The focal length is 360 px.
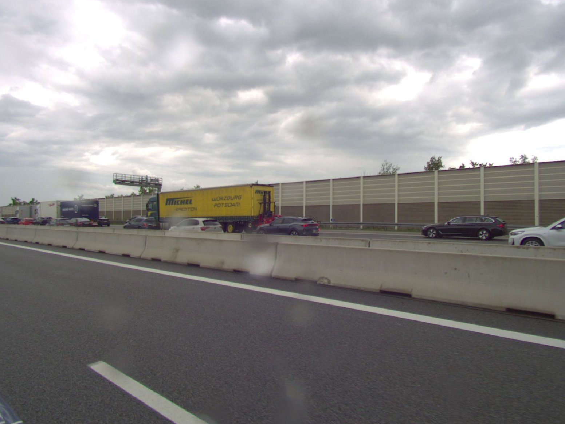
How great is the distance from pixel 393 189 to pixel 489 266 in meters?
34.1

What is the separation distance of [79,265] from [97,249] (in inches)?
149

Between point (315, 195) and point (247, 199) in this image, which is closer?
point (247, 199)

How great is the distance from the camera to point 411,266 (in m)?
6.50

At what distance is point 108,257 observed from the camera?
1275cm

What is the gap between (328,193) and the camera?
43.9m

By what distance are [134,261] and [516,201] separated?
31.7 meters

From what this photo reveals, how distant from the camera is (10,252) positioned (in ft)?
49.7

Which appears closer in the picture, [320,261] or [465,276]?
[465,276]

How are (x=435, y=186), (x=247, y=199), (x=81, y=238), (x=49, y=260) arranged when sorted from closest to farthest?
(x=49, y=260) → (x=81, y=238) → (x=247, y=199) → (x=435, y=186)

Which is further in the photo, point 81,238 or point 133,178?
point 133,178

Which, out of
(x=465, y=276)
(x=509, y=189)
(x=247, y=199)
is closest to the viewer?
(x=465, y=276)

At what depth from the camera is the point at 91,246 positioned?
15054 mm

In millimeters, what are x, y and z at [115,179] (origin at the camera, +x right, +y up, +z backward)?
(-26667, 5115, -57393)

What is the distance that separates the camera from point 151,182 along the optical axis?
6176 centimetres

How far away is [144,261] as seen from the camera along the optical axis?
11.7m

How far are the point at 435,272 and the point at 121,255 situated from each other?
432 inches

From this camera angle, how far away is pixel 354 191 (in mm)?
41665

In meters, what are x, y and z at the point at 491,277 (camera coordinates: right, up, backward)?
(3.24, -0.99, -5.72)

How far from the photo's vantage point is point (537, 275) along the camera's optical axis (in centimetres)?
537

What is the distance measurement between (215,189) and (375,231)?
14.8 metres

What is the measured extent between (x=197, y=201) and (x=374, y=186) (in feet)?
63.0

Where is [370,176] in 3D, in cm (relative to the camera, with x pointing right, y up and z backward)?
(968, 386, -4040)
